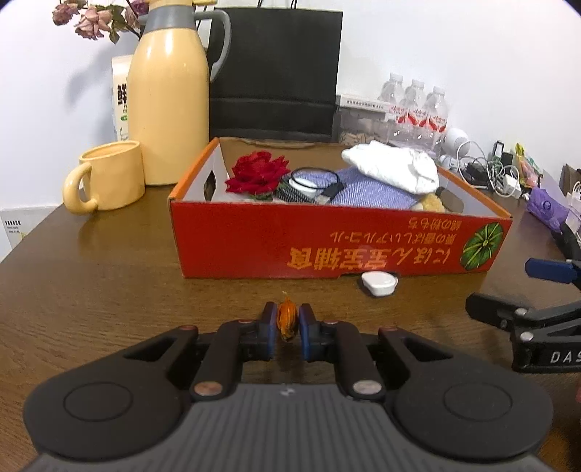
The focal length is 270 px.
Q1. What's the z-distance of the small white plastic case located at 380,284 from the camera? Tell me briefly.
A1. 0.21 meters from the camera.

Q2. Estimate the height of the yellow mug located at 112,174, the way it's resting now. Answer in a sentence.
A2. I'd say 0.08 meters.

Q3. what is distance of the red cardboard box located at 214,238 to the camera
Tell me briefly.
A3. 0.19 meters from the camera.

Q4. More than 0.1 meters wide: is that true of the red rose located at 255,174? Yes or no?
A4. No.

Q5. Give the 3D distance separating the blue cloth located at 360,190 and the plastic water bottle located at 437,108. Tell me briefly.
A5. Straight line: 0.52 meters.

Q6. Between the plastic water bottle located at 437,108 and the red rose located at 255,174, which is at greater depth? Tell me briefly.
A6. the plastic water bottle

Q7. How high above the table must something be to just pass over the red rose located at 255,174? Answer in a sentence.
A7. It reaches 0.08 meters.

